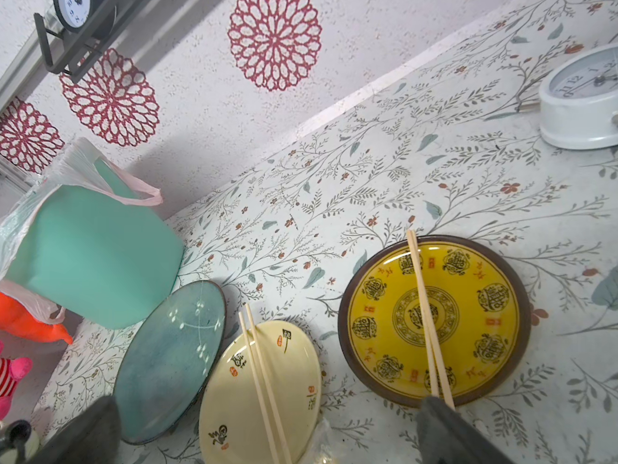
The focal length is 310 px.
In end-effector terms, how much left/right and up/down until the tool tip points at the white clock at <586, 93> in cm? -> right: 28.6, up: 7.1
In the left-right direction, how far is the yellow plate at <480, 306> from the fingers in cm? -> right: 17.1
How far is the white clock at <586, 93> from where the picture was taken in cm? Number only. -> 28.4
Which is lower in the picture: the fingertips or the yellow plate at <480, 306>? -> the fingertips
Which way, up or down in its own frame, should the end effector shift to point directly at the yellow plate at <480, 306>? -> down
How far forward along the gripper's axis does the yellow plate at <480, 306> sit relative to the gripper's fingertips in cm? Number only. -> 14.5
